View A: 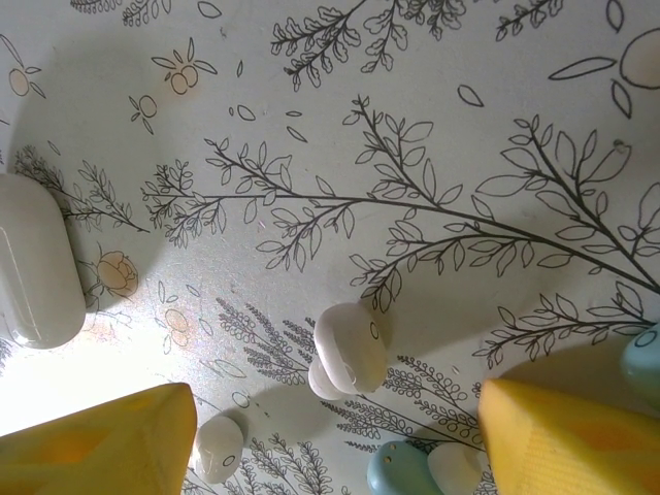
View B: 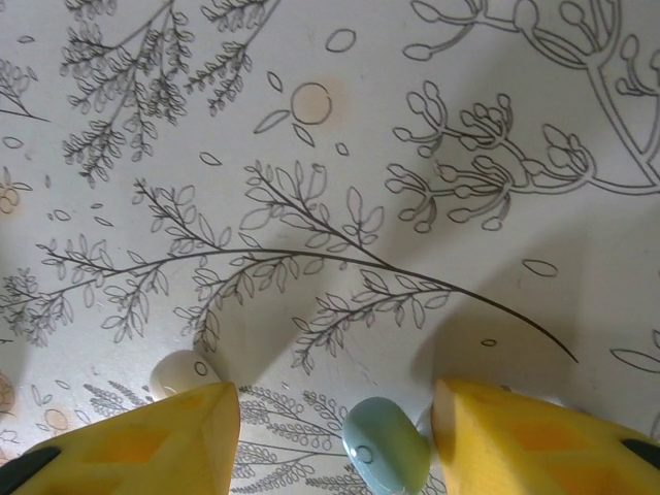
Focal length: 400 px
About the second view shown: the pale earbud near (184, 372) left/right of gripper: Left
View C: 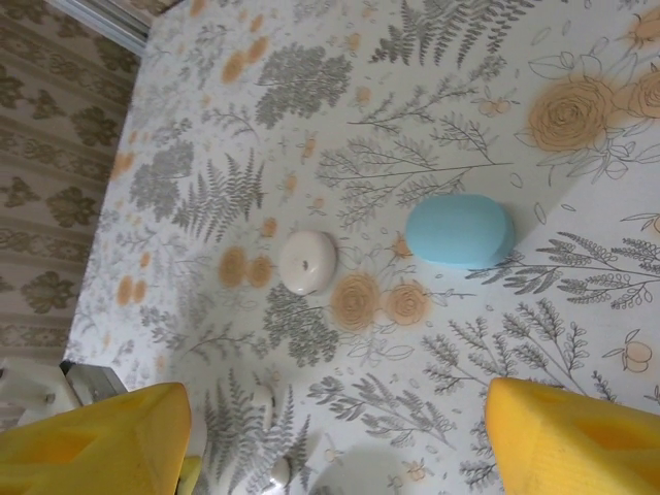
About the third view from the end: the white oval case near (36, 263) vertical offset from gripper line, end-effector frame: 15 millimetres up
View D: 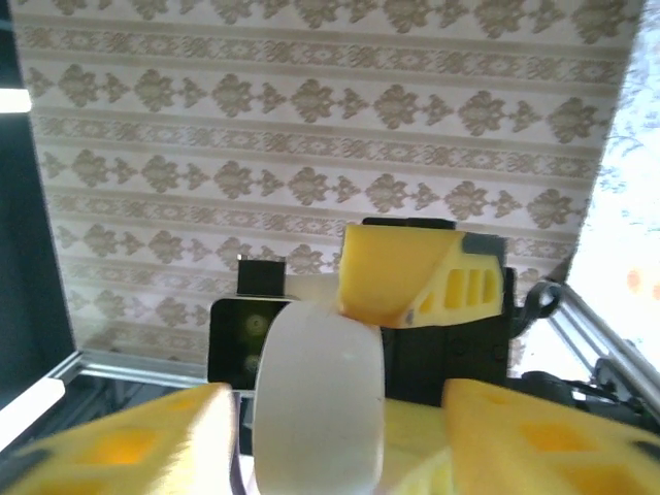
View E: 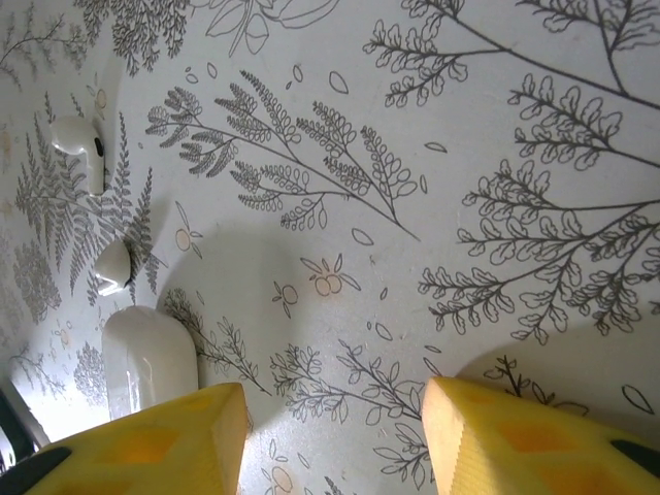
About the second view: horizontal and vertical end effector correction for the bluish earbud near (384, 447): 9 millimetres to the right, then 1 millimetre down
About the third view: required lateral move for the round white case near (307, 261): Left
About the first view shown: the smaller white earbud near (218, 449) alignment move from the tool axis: 36 millimetres to the left, then 35 millimetres down
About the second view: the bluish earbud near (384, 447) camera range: 83 millimetres
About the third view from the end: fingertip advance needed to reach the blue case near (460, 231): 132 millimetres
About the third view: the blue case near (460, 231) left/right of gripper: Right
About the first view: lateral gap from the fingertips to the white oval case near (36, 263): 93 millimetres to the left
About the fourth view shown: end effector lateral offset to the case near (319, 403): 4 millimetres to the left
